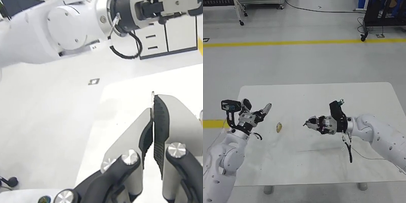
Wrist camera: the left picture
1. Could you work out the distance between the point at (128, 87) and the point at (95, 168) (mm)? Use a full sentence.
The point at (128, 87) and the point at (95, 168) sit about 284 millimetres from each other.
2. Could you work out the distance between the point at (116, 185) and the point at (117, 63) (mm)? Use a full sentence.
The point at (116, 185) and the point at (117, 63) sit about 2444 millimetres from each other.
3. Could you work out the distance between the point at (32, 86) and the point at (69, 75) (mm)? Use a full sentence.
The point at (32, 86) and the point at (69, 75) sit about 593 millimetres from each other.
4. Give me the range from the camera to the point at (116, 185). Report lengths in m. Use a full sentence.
From the viewpoint of this photo, the point at (116, 185) is 0.078 metres away.
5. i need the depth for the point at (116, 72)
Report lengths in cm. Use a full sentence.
The point at (116, 72) appears at a camera distance of 223.2 centimetres.
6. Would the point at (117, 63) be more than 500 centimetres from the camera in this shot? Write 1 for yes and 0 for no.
0
